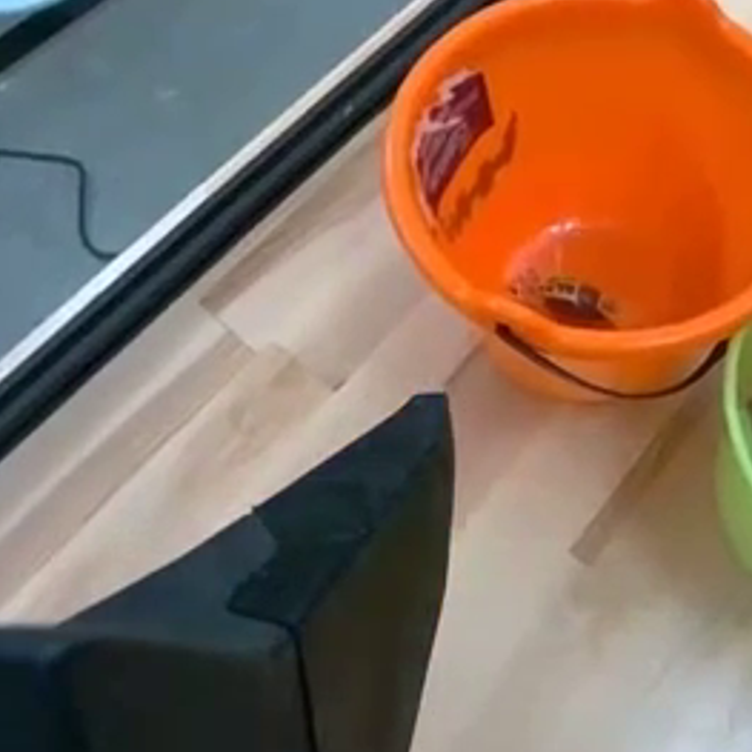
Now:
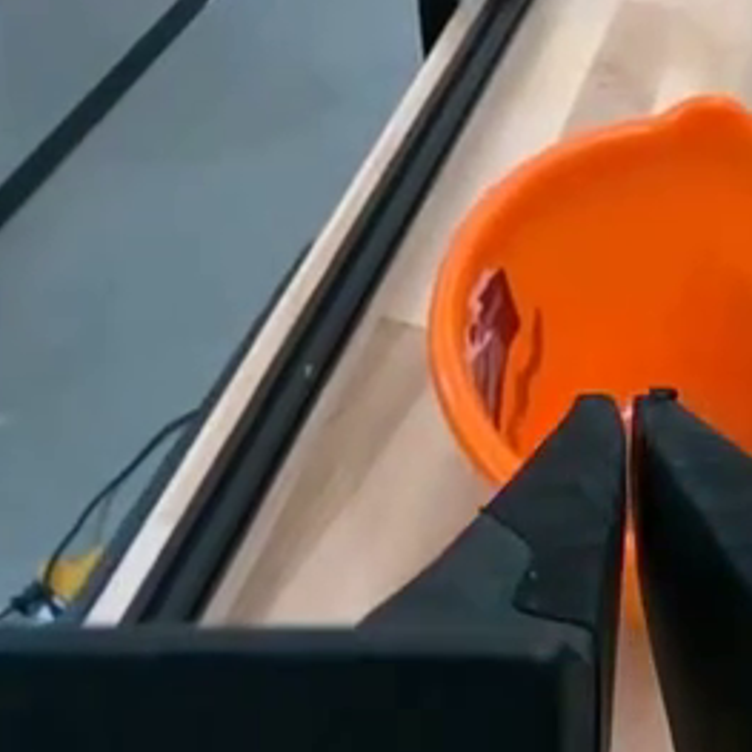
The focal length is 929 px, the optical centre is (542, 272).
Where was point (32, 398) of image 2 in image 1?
[199, 84]
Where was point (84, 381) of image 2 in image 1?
[244, 83]
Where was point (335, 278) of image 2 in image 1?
[397, 46]
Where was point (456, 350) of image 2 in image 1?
[408, 121]
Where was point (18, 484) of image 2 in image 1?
[169, 152]
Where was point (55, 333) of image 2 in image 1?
[232, 33]
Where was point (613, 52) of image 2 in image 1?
out of view
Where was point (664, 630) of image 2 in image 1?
on the gripper
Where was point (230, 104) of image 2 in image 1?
out of view
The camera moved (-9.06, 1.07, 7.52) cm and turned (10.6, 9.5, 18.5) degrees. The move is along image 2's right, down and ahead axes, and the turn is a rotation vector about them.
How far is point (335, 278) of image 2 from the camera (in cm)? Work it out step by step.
In image 1: (397, 46)
Lens distortion: small
Without the rotation = (397, 46) rotated by (-10.6, -9.5, -18.5) degrees = (202, 297)
Shift in x = 202 − 335 = -133 px
Pixels from centre = 202 − 542 = -340 px
Depth = (focal length × move right − pixels from centre × move ahead) / shift = (929 × (-9.06) − (-340) × 7.52) / (-133) = (-8416.74 − (-2556.8)) / (-133) = -5859.94 / (-133) = 44.1 cm
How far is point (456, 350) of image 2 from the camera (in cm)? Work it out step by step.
In image 1: (408, 121)
Lens distortion: small
Without the rotation = (408, 121) rotated by (-10.6, -9.5, -18.5) degrees = (234, 366)
Shift in x = 234 − 456 = -222 px
Pixels from centre = 234 − 542 = -308 px
Depth = (focal length × move right − pixels from centre × move ahead) / shift = (929 × (-9.06) − (-308) × 7.52) / (-222) = (-8416.74 − (-2316.16)) / (-222) = -6100.58 / (-222) = 27.5 cm
